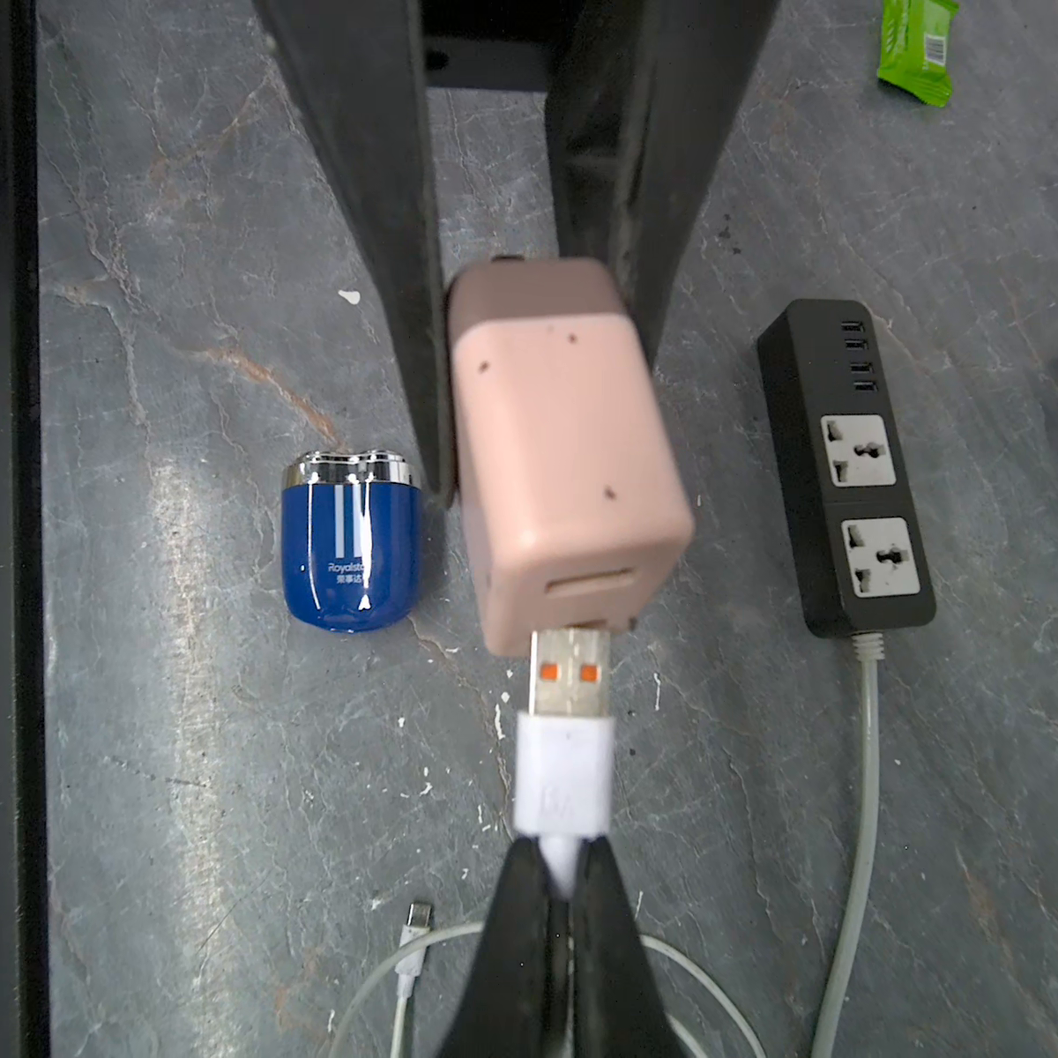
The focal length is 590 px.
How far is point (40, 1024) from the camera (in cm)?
21.1
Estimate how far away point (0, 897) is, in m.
0.216
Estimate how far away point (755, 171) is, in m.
0.359
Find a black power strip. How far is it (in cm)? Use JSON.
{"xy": [864, 578], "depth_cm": 27.4}
